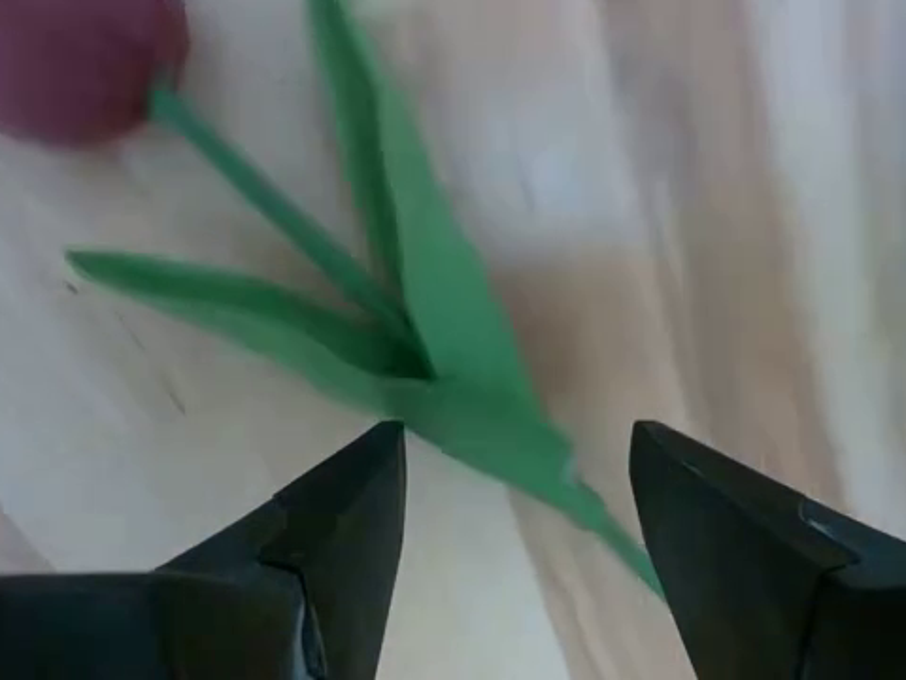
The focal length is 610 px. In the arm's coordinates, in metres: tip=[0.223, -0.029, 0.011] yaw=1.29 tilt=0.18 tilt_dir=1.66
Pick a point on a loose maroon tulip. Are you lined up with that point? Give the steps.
Loose maroon tulip: at (42, 68)
Where the gripper would land: (502, 421)
Gap right in the picture ≈ -0.075 m
Gap up in the picture ≈ 0.065 m
Picture right, in the arm's axes = (cos(yaw), sin(yaw)) = (cos(1.29), sin(1.29)) = (0.277, 0.961)
Picture up, in the arm's axes = (-sin(yaw), cos(yaw)) = (-0.961, 0.277)
Move = gap right × picture right + gap up × picture up = -0.075 × (0.277, 0.961) + 0.065 × (-0.961, 0.277) = (-0.083, -0.054) m
Goal = tip + move = (0.223, -0.029) + (-0.083, -0.054) = (0.140, -0.083) m
Distance to move = √((-0.083)² + (-0.054)²) = 0.099 m
Lined up (within 0.02 m)? 0.099 ≥ 0.02, so no
